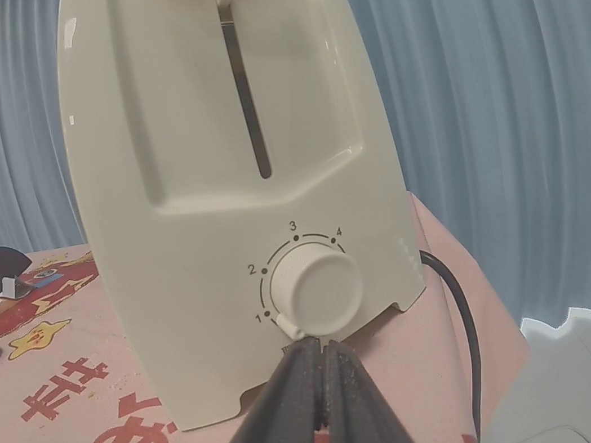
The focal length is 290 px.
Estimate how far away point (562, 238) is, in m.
0.789
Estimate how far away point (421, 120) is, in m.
0.796
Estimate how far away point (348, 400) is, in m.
0.063
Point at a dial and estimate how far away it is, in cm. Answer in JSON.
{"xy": [310, 290], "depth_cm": 8.5}
